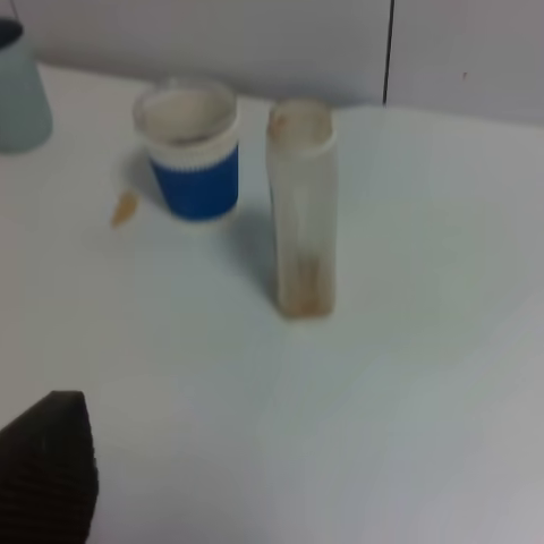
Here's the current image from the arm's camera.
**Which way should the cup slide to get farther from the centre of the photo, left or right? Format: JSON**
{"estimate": "left"}

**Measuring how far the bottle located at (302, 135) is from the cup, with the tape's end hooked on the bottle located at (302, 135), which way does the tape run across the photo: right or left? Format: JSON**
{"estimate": "left"}

